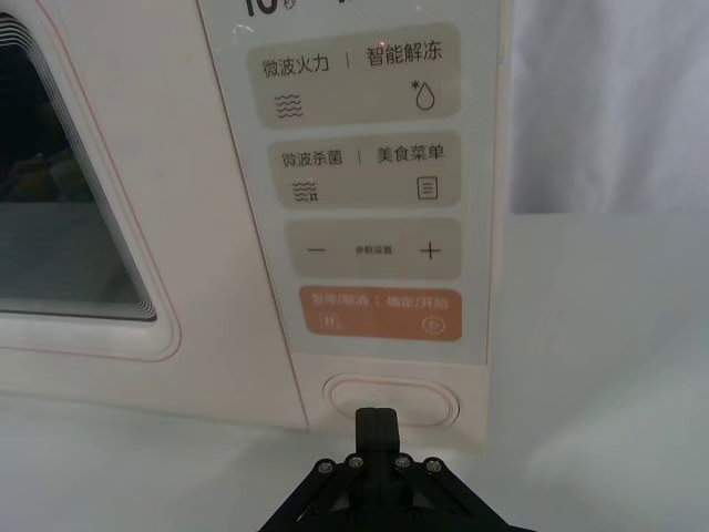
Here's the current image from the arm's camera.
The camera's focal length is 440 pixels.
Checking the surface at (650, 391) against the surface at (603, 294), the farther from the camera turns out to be the surface at (603, 294).
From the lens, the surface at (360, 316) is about 16.2 centimetres away.
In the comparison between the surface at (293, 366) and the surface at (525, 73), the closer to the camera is the surface at (293, 366).
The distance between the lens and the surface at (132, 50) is 12.9 centimetres.
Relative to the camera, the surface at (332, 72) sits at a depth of 11.8 centimetres.
